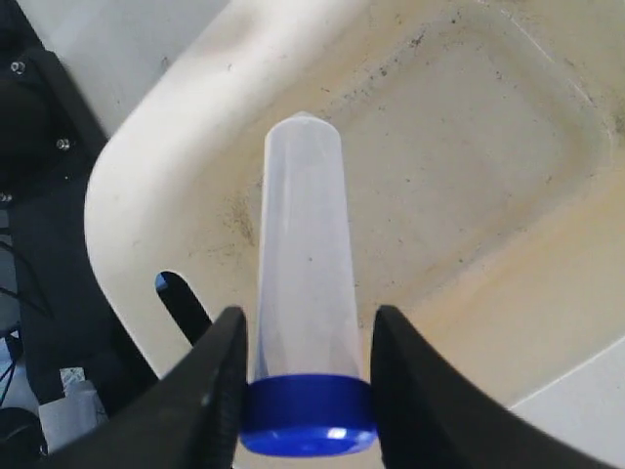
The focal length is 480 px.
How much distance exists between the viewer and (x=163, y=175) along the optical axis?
0.234 meters

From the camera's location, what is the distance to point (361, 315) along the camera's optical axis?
1.056 ft

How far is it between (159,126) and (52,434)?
0.234 meters

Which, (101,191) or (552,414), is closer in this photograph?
(101,191)

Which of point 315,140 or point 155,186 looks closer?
point 315,140

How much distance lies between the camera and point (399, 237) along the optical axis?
1.021 ft

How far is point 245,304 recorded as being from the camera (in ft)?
0.944

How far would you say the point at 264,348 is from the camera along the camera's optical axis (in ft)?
0.390

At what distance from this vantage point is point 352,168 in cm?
31.9

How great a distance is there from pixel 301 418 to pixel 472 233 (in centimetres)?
22.0

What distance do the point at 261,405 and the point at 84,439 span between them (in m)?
0.048

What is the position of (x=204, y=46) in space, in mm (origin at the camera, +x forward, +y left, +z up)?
(189, 42, 65)

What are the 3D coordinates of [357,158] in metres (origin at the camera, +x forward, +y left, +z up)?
(0.317, -0.031, 0.036)

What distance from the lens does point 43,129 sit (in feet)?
1.104

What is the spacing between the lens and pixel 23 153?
330 millimetres

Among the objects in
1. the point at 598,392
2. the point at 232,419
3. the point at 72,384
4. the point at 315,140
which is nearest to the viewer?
the point at 232,419

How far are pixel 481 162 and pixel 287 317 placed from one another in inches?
8.34

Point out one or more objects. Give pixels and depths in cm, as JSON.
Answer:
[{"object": "blue-capped tube", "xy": [304, 322], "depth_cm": 11.9}]
